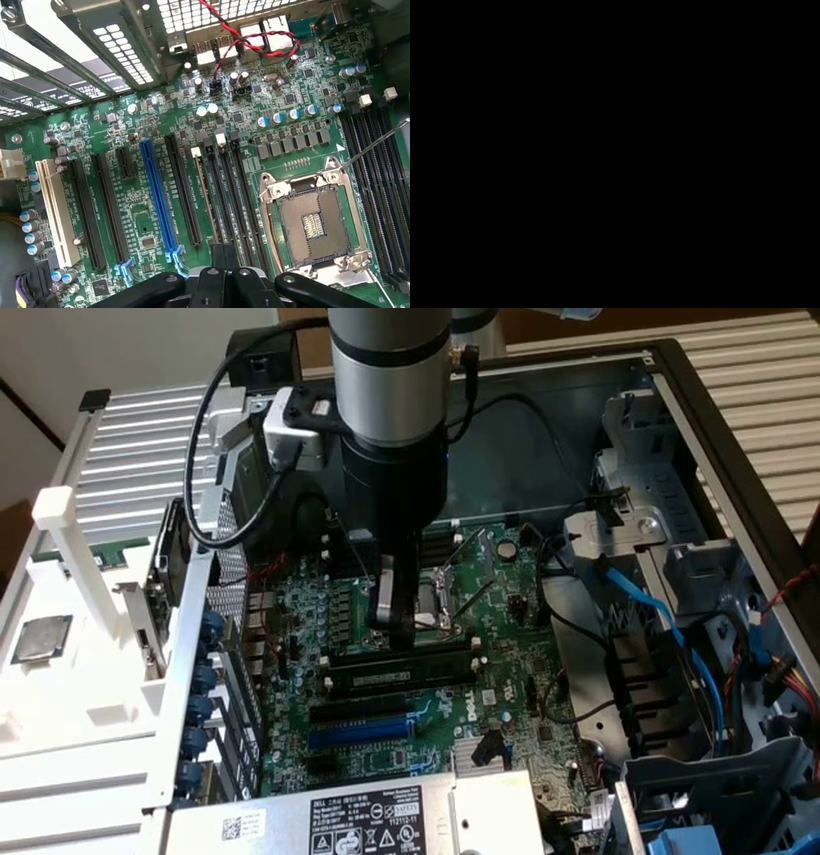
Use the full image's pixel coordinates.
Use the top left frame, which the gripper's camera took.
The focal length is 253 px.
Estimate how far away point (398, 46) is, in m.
0.191
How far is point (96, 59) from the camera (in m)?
0.147
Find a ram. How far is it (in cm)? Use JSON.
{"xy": [206, 193], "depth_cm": 20.6}
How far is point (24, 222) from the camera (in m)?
0.205
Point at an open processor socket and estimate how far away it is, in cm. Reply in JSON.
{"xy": [314, 221], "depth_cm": 20.7}
